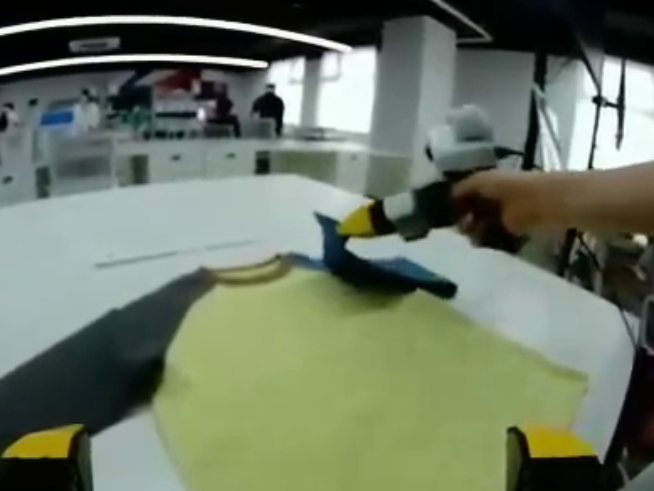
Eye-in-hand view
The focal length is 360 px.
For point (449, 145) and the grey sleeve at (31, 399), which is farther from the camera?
Point (449, 145).
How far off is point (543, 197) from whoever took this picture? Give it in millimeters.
Roughly 266 mm.
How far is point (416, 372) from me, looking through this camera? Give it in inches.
Roughly 11.9 in.
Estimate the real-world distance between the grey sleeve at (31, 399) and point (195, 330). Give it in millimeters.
Roughly 175 mm.
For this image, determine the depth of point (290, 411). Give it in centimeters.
Roughly 24.0 cm.
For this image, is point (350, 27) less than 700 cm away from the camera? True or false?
True.
